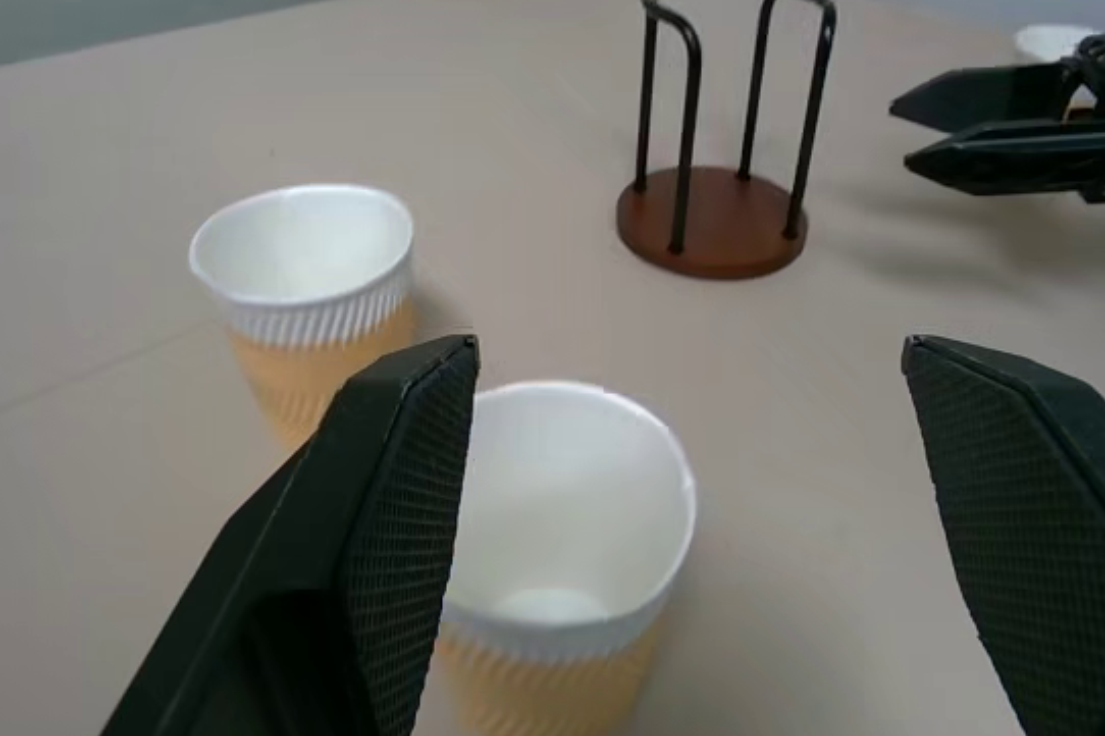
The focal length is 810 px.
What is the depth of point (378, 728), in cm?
6.7
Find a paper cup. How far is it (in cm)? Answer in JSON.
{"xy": [306, 266], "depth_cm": 30.6}
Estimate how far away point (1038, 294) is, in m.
0.39
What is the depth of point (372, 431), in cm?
7.2
